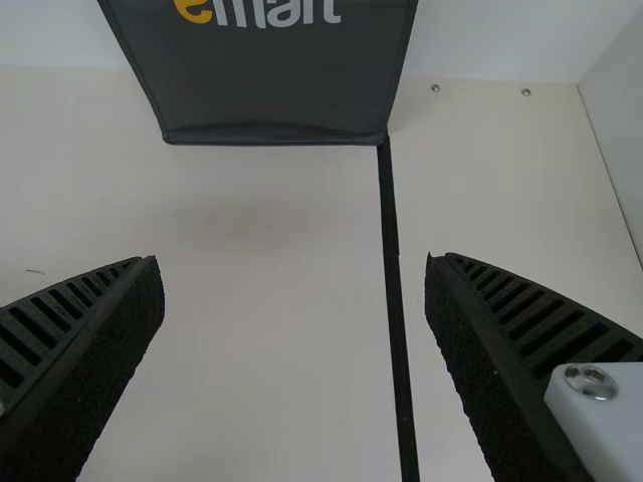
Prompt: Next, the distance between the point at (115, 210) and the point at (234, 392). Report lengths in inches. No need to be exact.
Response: 10 in

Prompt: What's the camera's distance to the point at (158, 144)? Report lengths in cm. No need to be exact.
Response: 52 cm

